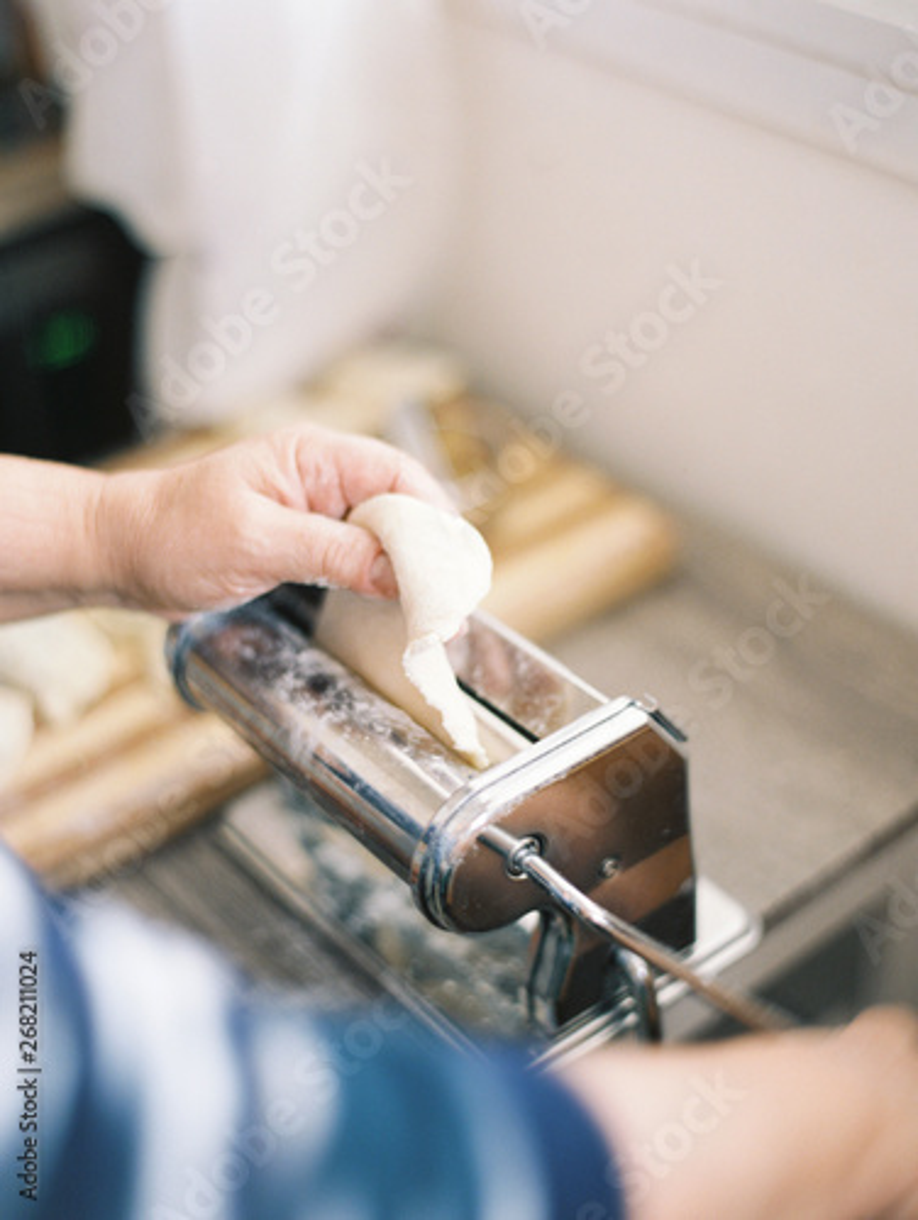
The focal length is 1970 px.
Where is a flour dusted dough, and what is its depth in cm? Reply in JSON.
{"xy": [418, 618], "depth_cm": 72.7}
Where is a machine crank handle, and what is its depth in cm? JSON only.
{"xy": [626, 933], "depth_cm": 71.5}
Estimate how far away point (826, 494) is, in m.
1.06
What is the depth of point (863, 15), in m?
0.91
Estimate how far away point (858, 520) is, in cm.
103.4
